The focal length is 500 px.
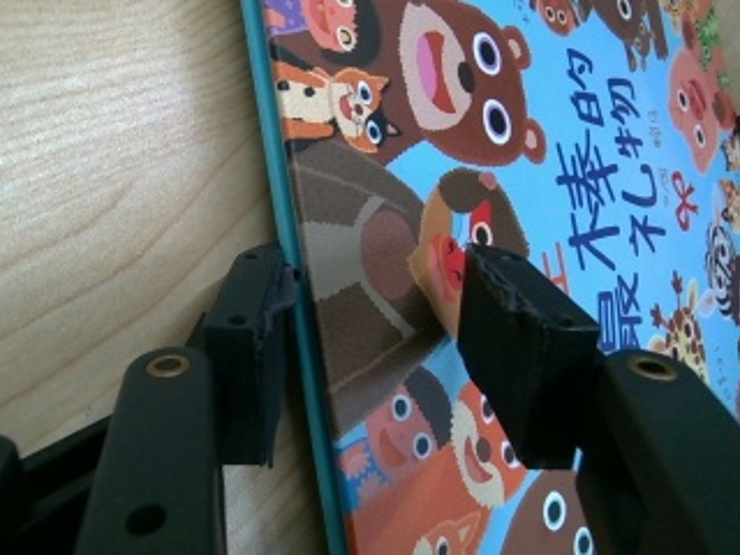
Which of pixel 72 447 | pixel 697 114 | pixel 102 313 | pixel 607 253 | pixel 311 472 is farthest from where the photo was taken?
pixel 697 114

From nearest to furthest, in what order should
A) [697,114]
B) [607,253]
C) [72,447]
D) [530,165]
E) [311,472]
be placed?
[72,447], [311,472], [530,165], [607,253], [697,114]

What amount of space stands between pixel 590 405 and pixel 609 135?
0.134 m

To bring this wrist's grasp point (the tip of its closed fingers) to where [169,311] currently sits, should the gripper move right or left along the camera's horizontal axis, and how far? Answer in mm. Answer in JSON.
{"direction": "left", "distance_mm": 39}

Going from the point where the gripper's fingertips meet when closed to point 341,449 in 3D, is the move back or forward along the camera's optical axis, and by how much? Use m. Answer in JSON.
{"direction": "back", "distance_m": 0.022}

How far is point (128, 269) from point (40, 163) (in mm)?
24

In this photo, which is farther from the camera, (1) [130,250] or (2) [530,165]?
(2) [530,165]

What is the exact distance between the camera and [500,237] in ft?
0.433

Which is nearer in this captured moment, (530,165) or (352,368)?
(352,368)

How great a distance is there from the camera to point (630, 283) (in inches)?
7.01

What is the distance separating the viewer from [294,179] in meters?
0.091

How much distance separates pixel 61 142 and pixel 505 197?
104 millimetres

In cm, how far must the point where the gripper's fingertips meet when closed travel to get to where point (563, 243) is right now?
7.2

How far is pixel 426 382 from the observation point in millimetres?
106

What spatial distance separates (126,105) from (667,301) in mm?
190

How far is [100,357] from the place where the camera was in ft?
0.281

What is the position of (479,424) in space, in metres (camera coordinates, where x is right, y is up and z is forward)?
(0.024, -0.033, 0.115)

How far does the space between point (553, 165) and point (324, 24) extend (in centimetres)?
8.7

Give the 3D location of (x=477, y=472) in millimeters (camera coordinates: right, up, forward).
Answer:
(23, -42, 111)

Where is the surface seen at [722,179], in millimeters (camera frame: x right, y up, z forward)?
(159, 45, 241)

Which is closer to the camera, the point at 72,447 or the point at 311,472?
the point at 72,447

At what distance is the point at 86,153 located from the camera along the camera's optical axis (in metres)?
0.088

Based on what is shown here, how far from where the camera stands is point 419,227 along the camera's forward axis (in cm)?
11.0

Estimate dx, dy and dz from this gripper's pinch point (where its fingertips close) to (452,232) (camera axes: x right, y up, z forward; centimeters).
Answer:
(1.9, 1.2, 0.6)

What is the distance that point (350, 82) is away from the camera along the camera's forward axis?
10.1 cm

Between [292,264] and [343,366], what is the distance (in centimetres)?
2.1

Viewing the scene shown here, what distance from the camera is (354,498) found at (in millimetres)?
91
